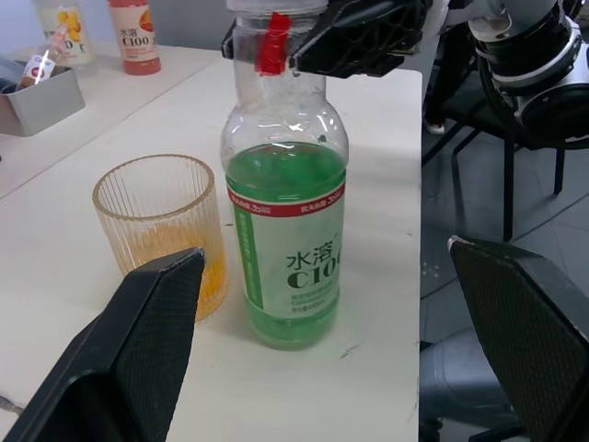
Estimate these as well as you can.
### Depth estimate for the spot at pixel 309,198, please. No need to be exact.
~17 centimeters.

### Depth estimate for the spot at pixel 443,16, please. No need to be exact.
~20 centimeters.

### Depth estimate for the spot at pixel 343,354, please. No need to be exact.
~23 centimeters.

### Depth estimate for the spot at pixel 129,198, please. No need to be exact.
~22 centimeters.

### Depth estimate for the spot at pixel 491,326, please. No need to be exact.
~8 centimeters.

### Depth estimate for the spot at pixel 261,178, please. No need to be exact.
~17 centimeters.

